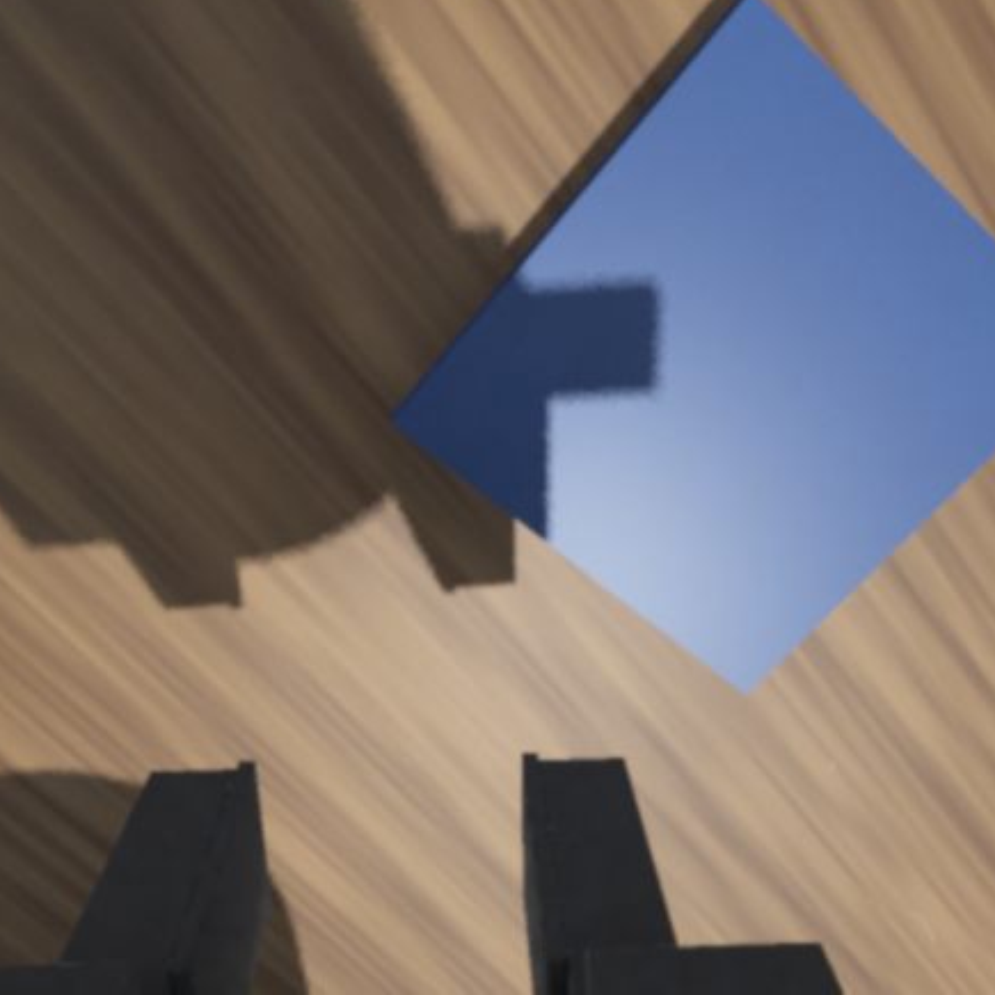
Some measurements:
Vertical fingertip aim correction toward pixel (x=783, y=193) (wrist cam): up
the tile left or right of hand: right
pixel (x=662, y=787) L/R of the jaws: right
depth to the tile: 14 centimetres
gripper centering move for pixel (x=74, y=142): 5 centimetres left, 8 centimetres up
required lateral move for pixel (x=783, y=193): right
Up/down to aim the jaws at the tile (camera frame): up
